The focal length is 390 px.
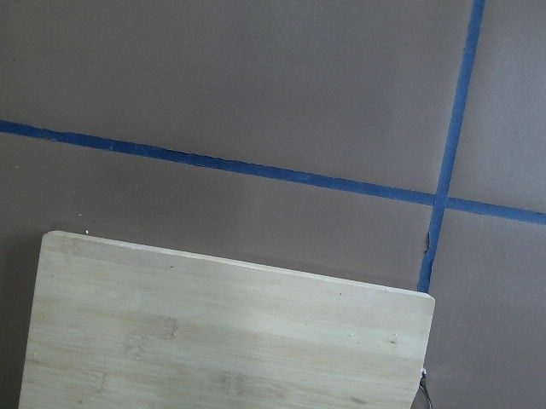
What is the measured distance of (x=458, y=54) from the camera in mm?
341

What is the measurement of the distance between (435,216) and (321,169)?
0.109 m

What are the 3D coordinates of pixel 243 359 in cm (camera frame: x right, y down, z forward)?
(-2.6, 13.2, 33.4)

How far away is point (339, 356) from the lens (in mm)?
337

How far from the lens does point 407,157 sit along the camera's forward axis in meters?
0.344

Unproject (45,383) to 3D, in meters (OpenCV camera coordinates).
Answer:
(-0.193, 0.152, 0.331)

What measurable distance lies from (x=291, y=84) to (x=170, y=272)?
0.190 m

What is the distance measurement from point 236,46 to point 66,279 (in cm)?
24.4

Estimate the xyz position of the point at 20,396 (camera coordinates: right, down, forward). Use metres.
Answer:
(-0.214, 0.164, 0.331)

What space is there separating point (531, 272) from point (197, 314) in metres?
0.296

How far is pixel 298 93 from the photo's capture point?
13.40 inches

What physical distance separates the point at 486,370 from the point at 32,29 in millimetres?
498

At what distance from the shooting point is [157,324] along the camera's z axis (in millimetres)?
331

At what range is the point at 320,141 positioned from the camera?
1.124 ft

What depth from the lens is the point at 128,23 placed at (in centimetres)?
33.5

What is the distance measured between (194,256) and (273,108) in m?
0.144

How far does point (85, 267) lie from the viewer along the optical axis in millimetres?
328

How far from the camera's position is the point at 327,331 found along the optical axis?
0.336m
